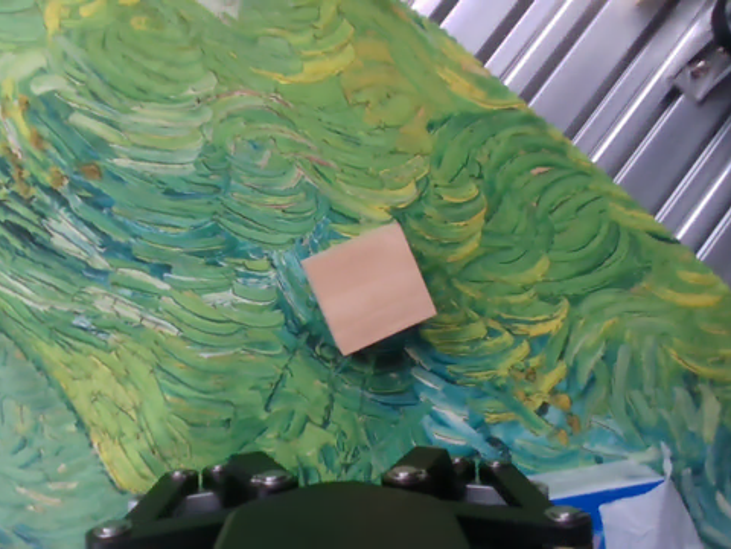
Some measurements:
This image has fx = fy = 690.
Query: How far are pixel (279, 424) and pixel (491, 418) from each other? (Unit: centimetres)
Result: approximately 14.1 centimetres
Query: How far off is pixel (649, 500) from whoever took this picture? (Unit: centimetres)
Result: approximately 42.4 centimetres
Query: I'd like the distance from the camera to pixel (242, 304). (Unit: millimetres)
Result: approximately 442 millimetres
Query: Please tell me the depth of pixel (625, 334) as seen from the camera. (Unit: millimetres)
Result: approximately 475 millimetres
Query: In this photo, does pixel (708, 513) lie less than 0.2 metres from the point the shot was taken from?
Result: no
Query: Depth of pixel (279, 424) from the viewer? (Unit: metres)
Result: approximately 0.445 metres
